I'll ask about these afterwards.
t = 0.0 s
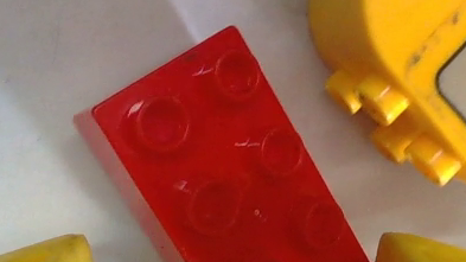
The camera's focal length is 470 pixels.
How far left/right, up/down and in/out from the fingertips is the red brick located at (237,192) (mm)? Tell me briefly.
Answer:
Estimate: 1 mm right, 18 mm up and 1 mm back.
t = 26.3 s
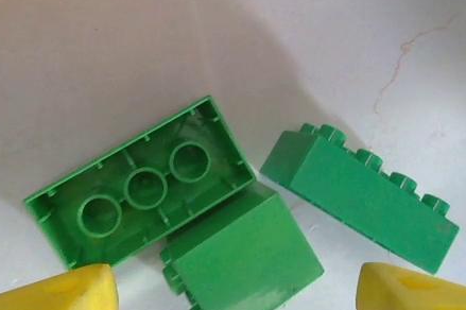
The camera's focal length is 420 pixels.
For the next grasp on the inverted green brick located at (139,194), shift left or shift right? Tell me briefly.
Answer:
My answer: left.
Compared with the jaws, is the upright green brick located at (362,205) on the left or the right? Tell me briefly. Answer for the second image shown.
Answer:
Right, I think.
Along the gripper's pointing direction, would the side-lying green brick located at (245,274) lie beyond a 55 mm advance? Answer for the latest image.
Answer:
no
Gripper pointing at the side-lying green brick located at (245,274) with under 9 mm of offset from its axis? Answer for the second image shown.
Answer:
no
